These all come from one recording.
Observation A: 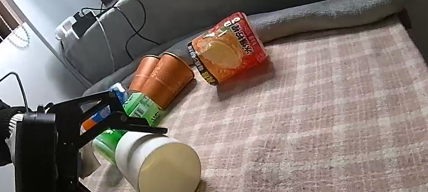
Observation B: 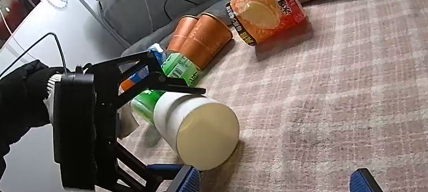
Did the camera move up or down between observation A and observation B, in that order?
Down.
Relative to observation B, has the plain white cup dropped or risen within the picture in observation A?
Dropped.
